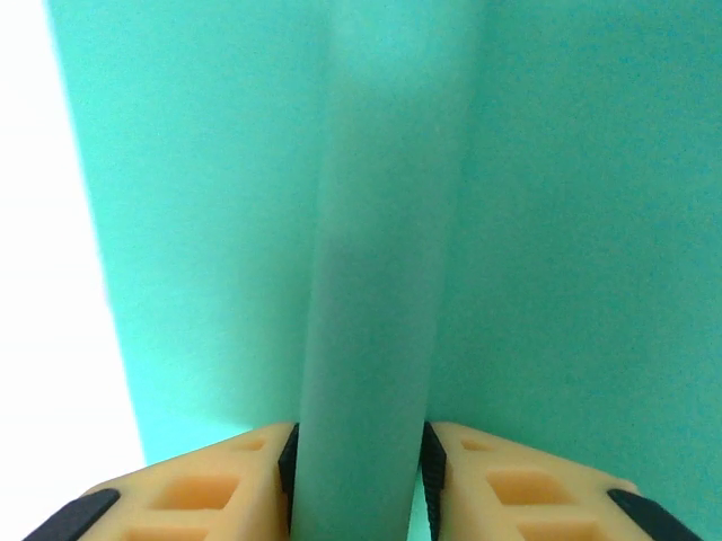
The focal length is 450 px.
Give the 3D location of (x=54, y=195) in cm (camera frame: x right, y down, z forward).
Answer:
(-6.9, -1.8, 9.9)

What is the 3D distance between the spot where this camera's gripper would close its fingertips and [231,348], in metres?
0.035

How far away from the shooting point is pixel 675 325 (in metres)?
0.081

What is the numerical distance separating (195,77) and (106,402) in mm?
83

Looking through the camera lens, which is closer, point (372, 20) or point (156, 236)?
point (372, 20)

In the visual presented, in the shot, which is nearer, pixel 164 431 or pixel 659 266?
pixel 659 266

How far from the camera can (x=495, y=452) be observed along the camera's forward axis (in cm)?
7.5

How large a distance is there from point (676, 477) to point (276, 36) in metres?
0.115

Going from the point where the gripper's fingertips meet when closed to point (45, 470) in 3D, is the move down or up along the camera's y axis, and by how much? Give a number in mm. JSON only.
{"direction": "down", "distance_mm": 20}

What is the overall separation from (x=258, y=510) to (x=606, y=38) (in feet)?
0.300

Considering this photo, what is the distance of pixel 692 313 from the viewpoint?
8.0 cm

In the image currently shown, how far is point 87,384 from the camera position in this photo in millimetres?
112

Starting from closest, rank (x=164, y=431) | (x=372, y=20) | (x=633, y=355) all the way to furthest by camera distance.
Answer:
(x=372, y=20), (x=633, y=355), (x=164, y=431)

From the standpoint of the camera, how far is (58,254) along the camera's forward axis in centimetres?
10.3

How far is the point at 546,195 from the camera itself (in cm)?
7.9

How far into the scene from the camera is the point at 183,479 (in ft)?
0.229

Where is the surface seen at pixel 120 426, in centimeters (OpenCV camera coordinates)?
(-6.2, 3.9, 11.3)

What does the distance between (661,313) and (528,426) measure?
33 millimetres

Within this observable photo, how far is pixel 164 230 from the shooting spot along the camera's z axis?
94mm

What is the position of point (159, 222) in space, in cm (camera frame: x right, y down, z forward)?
(-4.3, -1.1, 9.4)

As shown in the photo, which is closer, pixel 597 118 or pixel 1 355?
pixel 597 118

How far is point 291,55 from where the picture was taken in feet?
0.261

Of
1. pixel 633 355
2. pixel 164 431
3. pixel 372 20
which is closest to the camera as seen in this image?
pixel 372 20

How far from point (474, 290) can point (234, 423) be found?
2.49 inches

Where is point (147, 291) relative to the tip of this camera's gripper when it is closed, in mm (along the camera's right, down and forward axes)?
(-49, -32, 6)

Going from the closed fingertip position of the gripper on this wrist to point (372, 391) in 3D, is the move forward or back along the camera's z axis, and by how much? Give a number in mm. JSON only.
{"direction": "back", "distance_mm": 21}

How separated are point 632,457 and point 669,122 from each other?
0.064 meters
